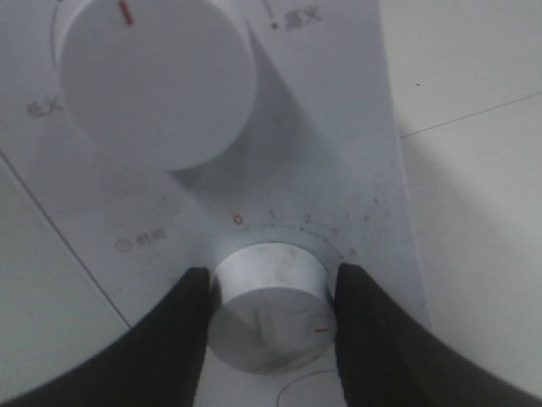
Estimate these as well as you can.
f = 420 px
For the jaws to point directly at the round button at column 157, row 72, the camera frame direction is up.
In the left-right direction, the round button at column 157, row 72 is displaced from the claw by 22 millimeters to the left.
